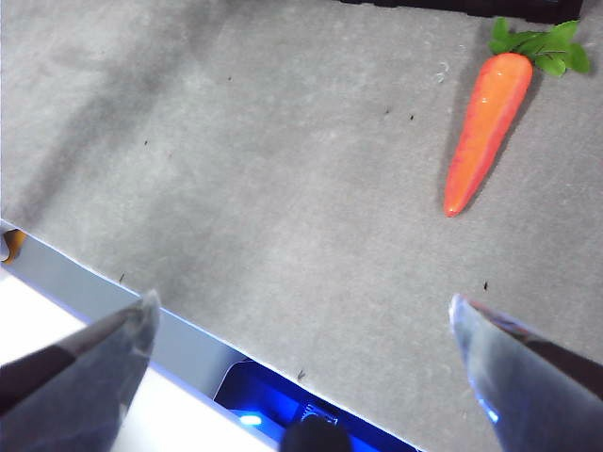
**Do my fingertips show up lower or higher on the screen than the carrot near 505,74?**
Lower

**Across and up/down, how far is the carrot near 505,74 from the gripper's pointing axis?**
15.4 centimetres right, 6.1 centimetres up

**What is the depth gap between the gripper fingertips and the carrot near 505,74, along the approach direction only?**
About 23.9 centimetres

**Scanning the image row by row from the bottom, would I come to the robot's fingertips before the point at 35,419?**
No

